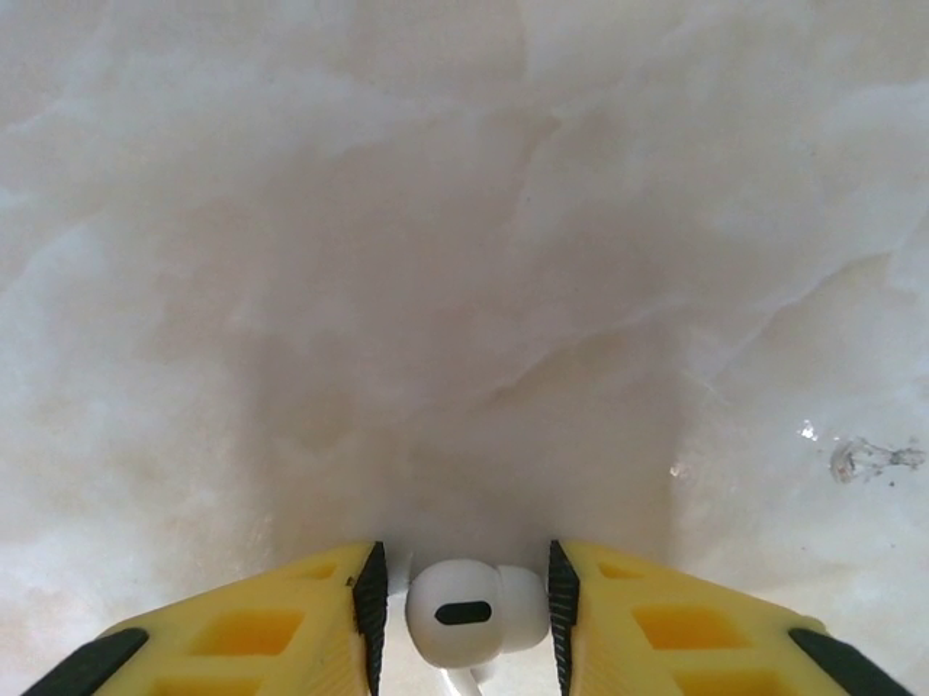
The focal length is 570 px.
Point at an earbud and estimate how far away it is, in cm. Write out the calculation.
Position in the image: (472, 612)
Edges: (407, 621), (546, 601)
Span in pixels = √((546 - 407)² + (621 - 601)²) = 140 px
True span ≈ 2.2 cm
Depth = focal length × true span / span in pixels = 570 × 2.2 / 140 = 9.0 cm
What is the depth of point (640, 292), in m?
0.08
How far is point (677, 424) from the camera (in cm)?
8.5
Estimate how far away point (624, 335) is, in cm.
8.1
